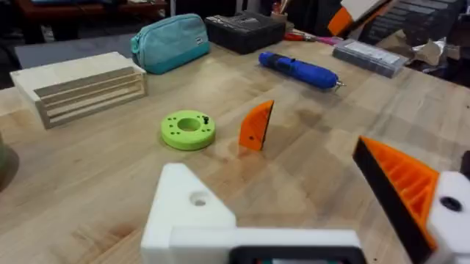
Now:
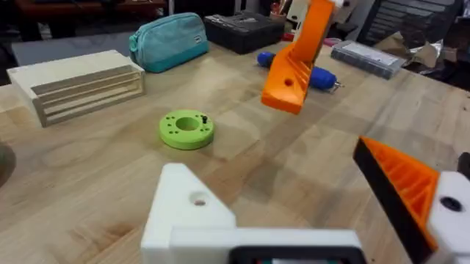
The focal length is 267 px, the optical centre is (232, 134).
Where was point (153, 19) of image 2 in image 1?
[154, 20]
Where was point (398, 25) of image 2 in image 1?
[400, 23]
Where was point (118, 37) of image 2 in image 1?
[120, 38]
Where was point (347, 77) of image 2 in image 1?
[349, 76]
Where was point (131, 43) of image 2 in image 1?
[132, 45]
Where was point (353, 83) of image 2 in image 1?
[355, 82]
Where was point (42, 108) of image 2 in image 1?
[45, 111]
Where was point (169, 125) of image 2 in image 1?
[171, 125]
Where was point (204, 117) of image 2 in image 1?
[205, 118]
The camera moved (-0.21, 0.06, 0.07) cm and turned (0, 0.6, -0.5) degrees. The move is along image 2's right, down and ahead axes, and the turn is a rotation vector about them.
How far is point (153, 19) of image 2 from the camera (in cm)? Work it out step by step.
Match in image 1: (154, 20)
Lens distortion: small
With the camera's turn undone = (154, 20) rotated by (0, -0.6, 0.5) degrees = (152, 19)
Parallax in x = 152 - 153 = -1 px, too small to triangulate
Depth ~ 160.1 cm
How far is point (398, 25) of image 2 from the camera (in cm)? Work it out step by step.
Match in image 1: (400, 23)
Lens distortion: small
With the camera's turn undone = (400, 23) rotated by (0, -0.6, 0.5) degrees = (397, 25)
Parallax in x = 397 - 398 = -1 px, too small to triangulate
Depth ~ 187.1 cm
